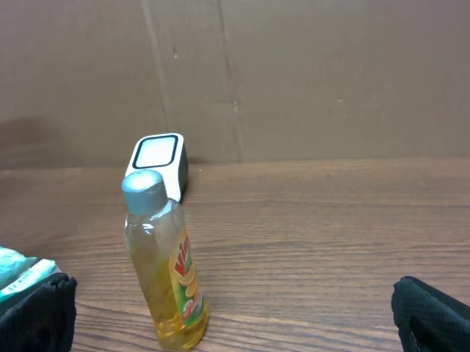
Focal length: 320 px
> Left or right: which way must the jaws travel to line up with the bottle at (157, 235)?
Should be left.
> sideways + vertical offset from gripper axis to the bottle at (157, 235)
Shift 2.6 in to the left and 2.8 in down.
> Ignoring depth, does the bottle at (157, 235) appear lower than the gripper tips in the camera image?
No.
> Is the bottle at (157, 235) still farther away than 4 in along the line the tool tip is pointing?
yes
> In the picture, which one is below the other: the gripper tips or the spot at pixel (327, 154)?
In the picture, the gripper tips are below the spot at pixel (327, 154).
